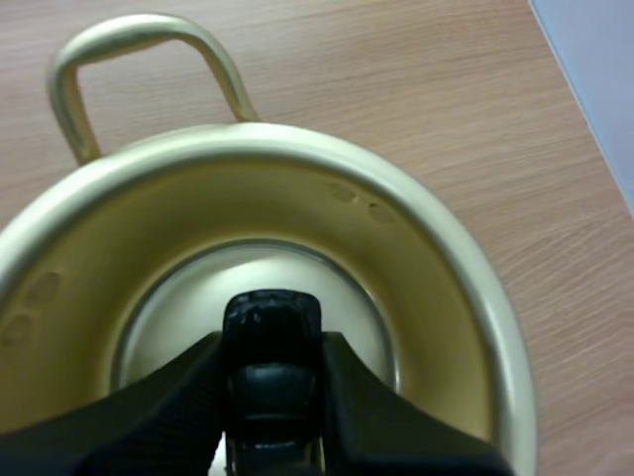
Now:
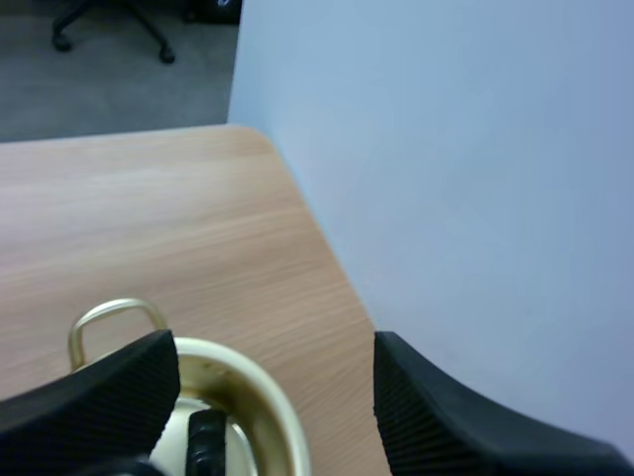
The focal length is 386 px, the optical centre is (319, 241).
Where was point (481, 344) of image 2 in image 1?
out of view
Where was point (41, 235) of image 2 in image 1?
[45, 22]
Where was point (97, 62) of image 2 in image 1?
out of view
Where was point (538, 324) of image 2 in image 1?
out of view
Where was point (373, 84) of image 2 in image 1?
out of view
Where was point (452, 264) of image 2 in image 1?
out of view
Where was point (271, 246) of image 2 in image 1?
[395, 52]
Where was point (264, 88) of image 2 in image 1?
out of view
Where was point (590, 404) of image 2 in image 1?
out of view
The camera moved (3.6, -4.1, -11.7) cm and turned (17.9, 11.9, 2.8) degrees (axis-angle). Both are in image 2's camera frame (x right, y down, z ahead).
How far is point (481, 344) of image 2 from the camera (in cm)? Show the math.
Match in image 1: out of view, so can't triangulate
Depth ≈ 28.2 cm
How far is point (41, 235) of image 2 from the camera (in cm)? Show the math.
Match in image 1: (45, 22)
Lens distortion: small
Without the rotation = (45, 22) rotated by (-17.9, -11.9, -2.8) degrees = (-60, 152)
Disparity in x = -60 - 41 = -101 px
Pixels from centre = -60 - 319 = -379 px
Depth = (focal length * move right - pixels from centre * move ahead) / disparity = (386 * 3.6 - (-379) * (-11.7)) / (-101) = (1389.6 - 4434.3) / (-101) = -3044.7 / (-101) = 30.1 cm
